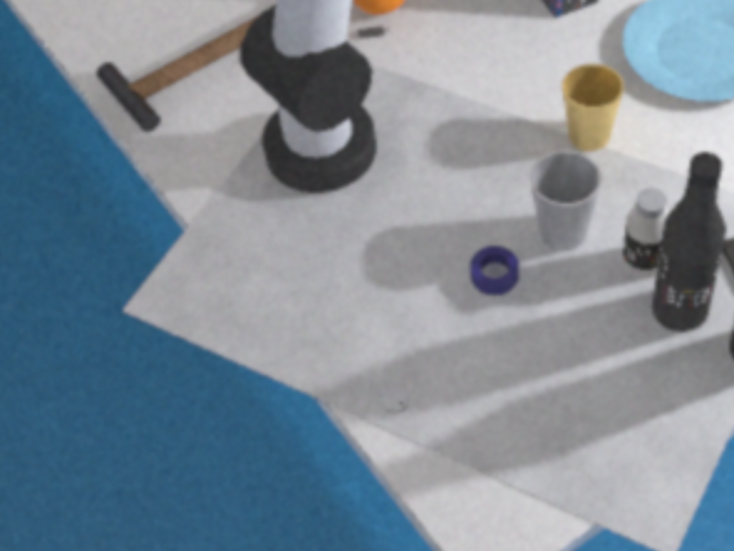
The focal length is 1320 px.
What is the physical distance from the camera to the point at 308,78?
1350mm

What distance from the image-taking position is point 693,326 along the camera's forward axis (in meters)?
1.333

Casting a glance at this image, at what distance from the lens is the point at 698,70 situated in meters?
1.548

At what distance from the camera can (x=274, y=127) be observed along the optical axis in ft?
4.955

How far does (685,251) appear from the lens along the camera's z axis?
1.233m

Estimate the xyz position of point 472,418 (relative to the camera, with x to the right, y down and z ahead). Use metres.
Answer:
(0.107, 0.142, 1.305)

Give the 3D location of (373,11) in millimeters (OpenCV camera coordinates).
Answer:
(10, -326, 1626)

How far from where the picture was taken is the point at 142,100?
1.571 m

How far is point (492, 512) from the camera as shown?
49.03 inches

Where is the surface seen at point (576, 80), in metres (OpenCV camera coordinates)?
(0.237, -0.219, 1.470)

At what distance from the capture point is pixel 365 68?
1.395 meters

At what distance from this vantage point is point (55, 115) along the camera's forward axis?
2.850m
